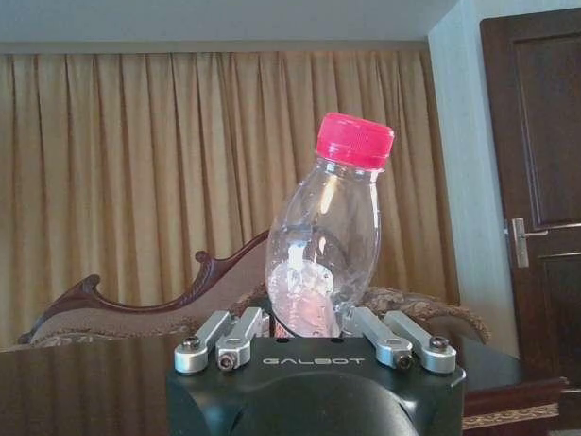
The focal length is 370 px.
Q: please estimate depth for the table at (80, 389)
Measure in m. Return JSON.
A: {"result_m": 0.50}
Q: Estimate the distance from the camera to point (224, 266). Measure in m. Return JSON.
A: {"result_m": 1.94}
Q: Identify the one closer to the camera: point (287, 113) or point (557, 139). Return JSON.
A: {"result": "point (557, 139)"}
Q: Based on this photo, what's the distance between point (224, 266) and the table at (80, 389), in m? Return JSON.
A: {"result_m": 1.44}
Q: i need the depth for point (529, 391)
Measure in m. Return JSON.
A: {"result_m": 0.41}
Q: does point (389, 113) sit further than 1.3 m away from the lens
Return JSON.
A: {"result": true}
Q: Please tell me the depth of point (499, 189) as seen from the camera. Measure in m. Return JSON.
A: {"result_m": 1.83}
Q: Camera-to-point (510, 227) range, in m? Return JSON.
A: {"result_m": 1.77}
